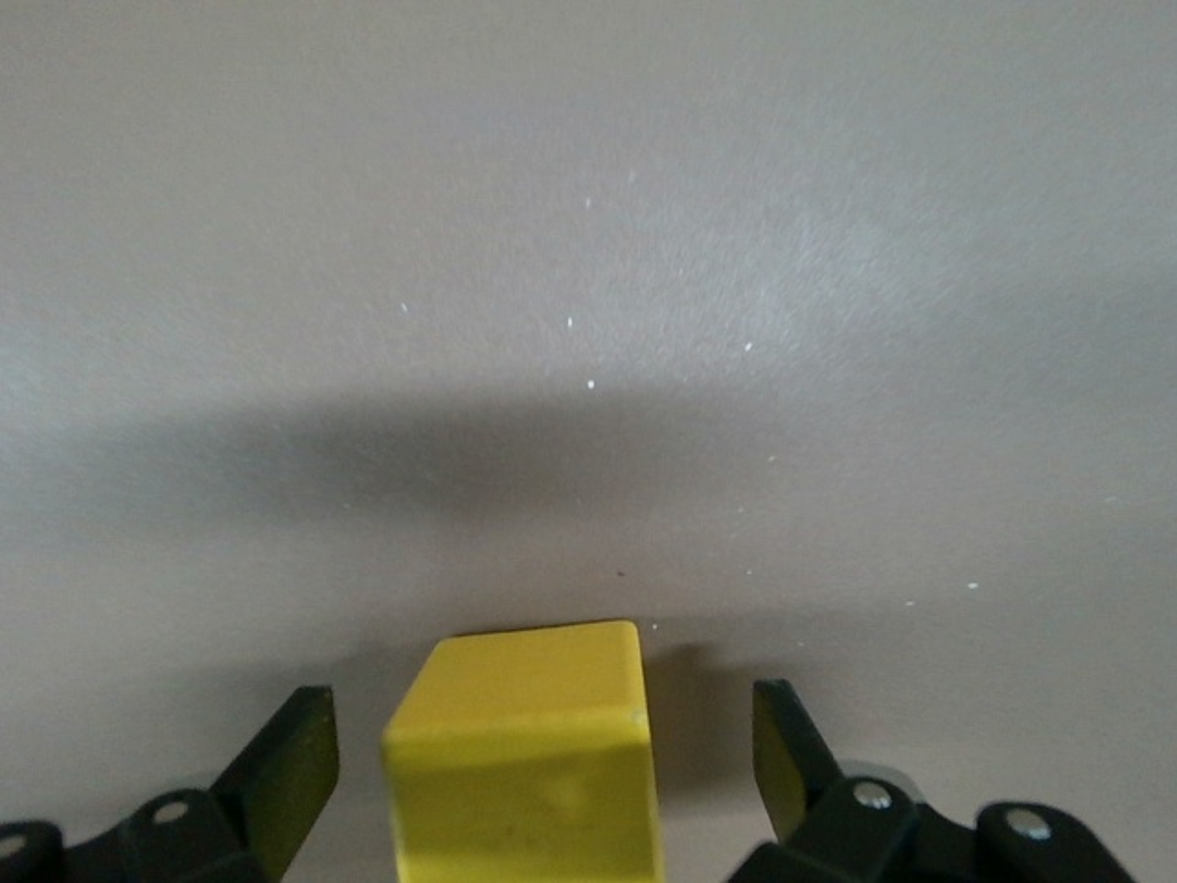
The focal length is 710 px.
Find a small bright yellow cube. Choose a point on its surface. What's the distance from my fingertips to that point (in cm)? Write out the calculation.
Where the fingertips would meet: pixel (546, 703), depth ≈ 16.4 cm
Small bright yellow cube: pixel (523, 755), depth ≈ 13.2 cm
Forward = object depth - fingertip depth = 13.2 - 16.4 = -3.2 cm
Right of the fingertips ≈ -0.2 cm
Down from the fingertips ≈ -0.2 cm
Total distance = sqrt(forward^2 + right^2 + down^2) = sqrt((-3.2)^2 + (-0.2)^2 + (-0.2)^2) = 3.2 cm
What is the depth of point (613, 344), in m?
0.175
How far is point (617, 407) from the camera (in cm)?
17.6
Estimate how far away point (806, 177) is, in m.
0.170
